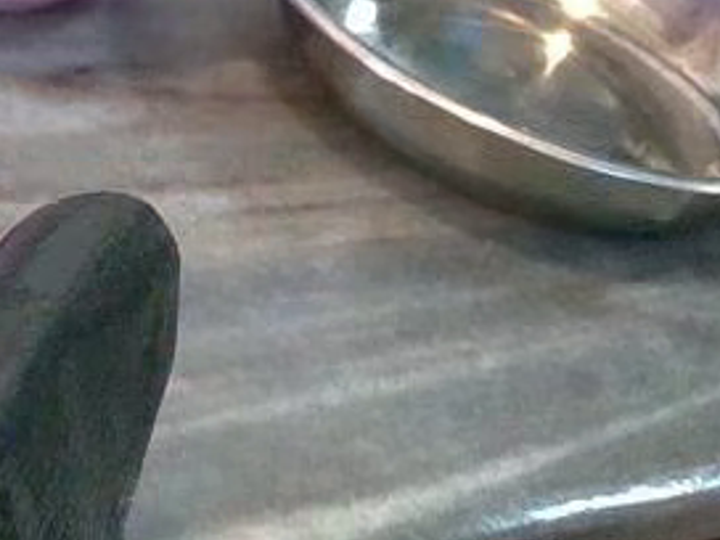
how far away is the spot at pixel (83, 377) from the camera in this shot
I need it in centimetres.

Maybe 8 cm.

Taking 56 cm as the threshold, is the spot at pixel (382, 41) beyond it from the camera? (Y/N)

N

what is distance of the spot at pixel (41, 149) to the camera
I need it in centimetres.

Depth: 21 cm.

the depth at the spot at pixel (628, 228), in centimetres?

The depth is 24 cm.

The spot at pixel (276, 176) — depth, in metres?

0.22 m.

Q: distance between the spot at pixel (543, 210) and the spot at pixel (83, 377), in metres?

I'd say 0.17 m.

